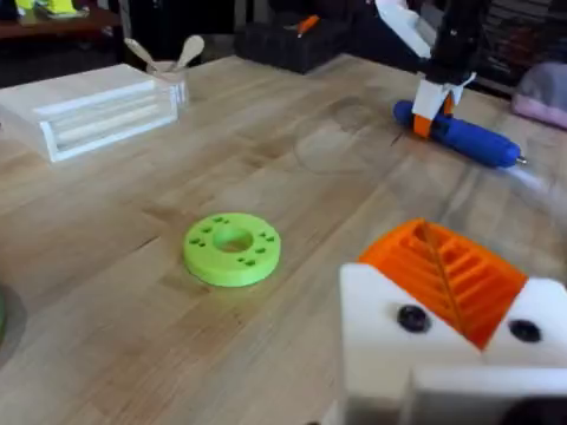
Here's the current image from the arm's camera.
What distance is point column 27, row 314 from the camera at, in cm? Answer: 36.0 cm.
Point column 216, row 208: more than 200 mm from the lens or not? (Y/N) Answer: Y.
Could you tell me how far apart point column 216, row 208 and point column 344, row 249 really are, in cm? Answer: 15.2 cm.
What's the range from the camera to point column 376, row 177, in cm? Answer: 56.9 cm.
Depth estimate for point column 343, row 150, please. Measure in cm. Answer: 62.4 cm.
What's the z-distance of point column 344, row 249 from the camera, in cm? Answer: 44.5 cm.
